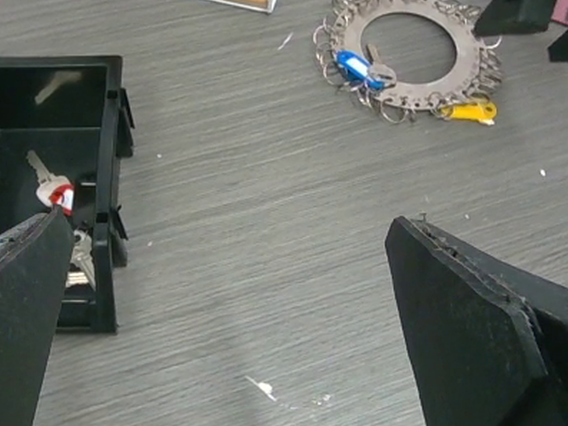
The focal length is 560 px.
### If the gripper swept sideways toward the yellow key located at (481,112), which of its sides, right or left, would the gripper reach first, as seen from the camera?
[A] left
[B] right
A

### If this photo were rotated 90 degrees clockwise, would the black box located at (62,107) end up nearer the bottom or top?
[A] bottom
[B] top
B

